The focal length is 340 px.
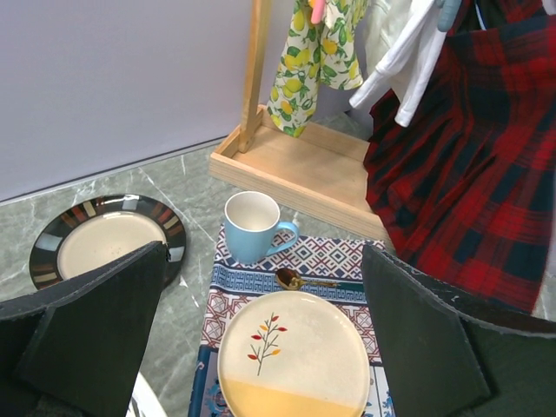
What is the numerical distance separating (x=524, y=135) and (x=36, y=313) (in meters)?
0.457

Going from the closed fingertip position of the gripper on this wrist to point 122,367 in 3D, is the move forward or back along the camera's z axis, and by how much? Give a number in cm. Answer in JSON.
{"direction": "back", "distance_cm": 4.2}

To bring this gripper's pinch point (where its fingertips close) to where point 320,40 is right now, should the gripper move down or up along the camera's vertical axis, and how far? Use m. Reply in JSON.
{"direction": "up", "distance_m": 0.234}

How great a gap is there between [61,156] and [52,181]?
0.184ft

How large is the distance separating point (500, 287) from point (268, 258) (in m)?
0.336

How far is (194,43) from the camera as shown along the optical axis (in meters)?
0.614

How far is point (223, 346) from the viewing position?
0.463 m

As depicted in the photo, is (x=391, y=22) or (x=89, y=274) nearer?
(x=89, y=274)

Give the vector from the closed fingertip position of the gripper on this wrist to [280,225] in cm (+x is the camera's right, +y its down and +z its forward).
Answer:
(1.1, 0.4, 36.4)

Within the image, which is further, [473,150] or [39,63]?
[39,63]

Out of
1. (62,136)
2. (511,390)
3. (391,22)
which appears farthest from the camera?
(62,136)

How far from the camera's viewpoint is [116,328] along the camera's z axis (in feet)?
0.340

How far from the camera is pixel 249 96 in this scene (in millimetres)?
664

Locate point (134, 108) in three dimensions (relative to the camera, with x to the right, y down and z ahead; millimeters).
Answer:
(-265, -191, 629)

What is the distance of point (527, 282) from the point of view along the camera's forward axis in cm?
39.7

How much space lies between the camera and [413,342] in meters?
0.092

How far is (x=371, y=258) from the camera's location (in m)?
0.135

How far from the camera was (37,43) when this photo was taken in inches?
18.63

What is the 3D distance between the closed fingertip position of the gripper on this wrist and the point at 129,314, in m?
0.060

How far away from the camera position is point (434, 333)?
0.260ft

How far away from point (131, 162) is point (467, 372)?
2.422ft

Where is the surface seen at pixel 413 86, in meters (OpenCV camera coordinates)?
(0.178, -0.163, 0.442)

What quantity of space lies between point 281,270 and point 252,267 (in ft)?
0.167

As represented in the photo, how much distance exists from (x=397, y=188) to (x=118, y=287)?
1.926 feet

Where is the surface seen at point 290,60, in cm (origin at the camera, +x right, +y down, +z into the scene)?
(1.8, -19.7, 44.5)

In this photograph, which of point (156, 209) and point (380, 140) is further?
point (380, 140)

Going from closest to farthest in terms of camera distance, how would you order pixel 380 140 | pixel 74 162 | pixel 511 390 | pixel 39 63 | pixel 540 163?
pixel 511 390 → pixel 540 163 → pixel 39 63 → pixel 74 162 → pixel 380 140
